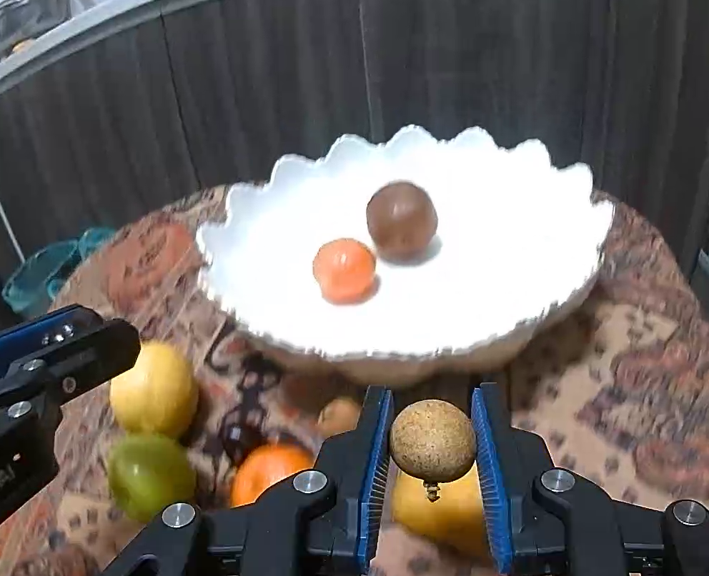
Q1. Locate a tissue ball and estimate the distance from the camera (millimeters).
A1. I don't see any tissue ball in this image.

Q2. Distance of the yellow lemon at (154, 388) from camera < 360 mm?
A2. Yep

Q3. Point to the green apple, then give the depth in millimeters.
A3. (149, 477), 178 mm

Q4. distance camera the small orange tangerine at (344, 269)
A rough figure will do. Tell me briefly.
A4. It's about 294 mm away.

